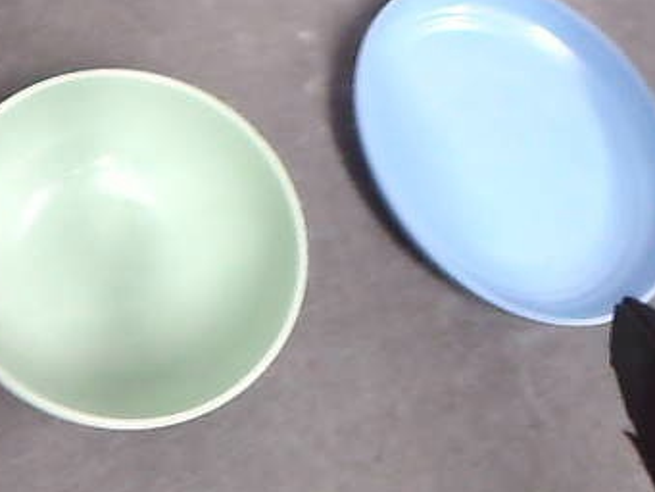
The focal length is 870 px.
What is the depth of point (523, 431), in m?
0.408
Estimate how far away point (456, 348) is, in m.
0.413
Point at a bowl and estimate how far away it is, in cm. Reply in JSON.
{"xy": [121, 241], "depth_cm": 37.5}
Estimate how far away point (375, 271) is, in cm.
41.6
